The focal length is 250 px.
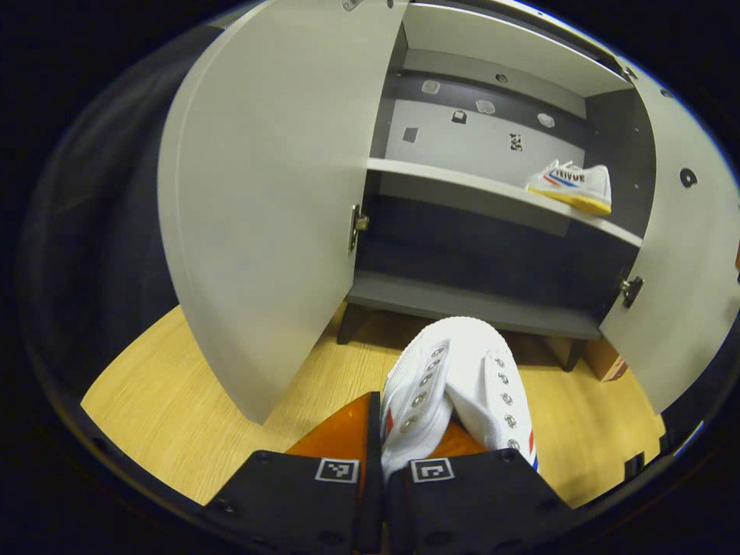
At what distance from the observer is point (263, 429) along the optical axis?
0.231 m

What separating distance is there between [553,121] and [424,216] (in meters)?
0.439

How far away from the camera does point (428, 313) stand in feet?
1.053

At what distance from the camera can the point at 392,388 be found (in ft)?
0.431

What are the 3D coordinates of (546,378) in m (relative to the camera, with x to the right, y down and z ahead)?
(0.333, 0.219, 0.343)

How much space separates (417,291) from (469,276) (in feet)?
0.420

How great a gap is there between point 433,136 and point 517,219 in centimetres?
27.9

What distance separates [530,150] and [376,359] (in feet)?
1.934

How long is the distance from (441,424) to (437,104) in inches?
23.89

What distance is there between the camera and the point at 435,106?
0.405 m

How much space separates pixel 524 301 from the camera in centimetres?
34.9

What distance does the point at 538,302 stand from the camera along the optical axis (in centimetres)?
34.8

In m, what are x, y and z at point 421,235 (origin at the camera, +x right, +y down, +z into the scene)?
(0.113, -0.106, 0.531)

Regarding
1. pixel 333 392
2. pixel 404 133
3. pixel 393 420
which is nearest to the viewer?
pixel 393 420

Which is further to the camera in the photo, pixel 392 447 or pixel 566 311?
pixel 566 311

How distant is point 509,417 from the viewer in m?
0.082

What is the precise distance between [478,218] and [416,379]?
1.516 feet

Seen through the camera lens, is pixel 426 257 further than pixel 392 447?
Yes

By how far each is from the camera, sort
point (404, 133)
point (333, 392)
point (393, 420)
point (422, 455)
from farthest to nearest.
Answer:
1. point (404, 133)
2. point (333, 392)
3. point (393, 420)
4. point (422, 455)

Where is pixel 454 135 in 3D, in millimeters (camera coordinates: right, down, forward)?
(180, -355, 434)

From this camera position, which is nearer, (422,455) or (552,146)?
(422,455)

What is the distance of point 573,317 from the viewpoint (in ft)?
1.015

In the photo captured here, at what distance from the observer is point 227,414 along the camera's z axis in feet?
0.771
